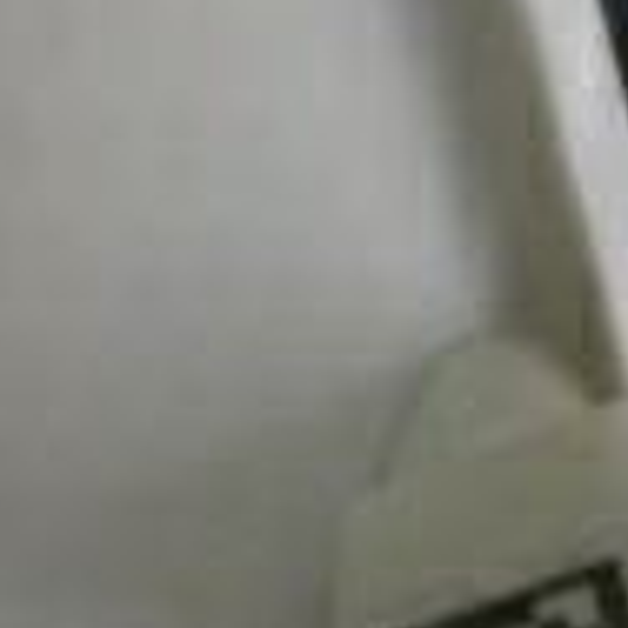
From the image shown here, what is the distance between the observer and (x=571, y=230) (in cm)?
12.8

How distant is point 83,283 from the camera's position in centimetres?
13.6

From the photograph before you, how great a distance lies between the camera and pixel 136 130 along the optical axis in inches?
5.26

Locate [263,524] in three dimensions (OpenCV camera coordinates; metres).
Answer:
(-0.006, 0.015, 0.137)

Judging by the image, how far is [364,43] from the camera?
5.09 inches

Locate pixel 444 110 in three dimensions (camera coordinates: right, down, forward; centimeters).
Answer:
(1.6, -1.4, 12.9)

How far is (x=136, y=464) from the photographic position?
13.8cm

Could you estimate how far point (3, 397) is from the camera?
13.9 centimetres

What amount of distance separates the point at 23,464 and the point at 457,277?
0.057 metres

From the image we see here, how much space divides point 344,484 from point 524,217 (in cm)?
3.0

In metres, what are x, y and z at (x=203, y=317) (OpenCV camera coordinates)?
(-0.014, 0.000, 0.135)

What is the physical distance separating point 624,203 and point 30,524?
0.258 ft

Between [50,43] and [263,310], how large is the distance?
3.1 centimetres

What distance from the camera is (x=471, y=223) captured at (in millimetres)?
130

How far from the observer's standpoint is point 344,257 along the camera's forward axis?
132 millimetres

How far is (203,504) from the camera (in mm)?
138
